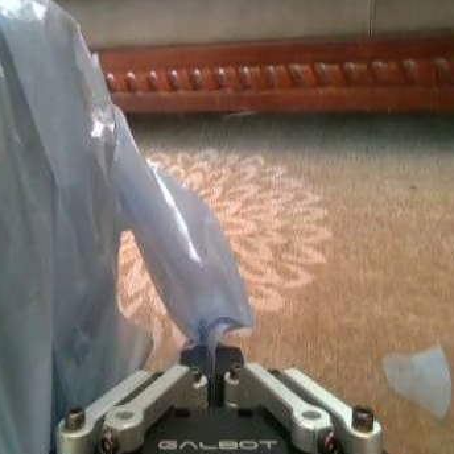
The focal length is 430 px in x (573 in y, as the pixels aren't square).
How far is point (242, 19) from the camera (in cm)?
66.2
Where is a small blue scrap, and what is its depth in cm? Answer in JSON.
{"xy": [419, 375], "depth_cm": 37.1}
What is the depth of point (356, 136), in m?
0.757
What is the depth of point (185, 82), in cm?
70.5
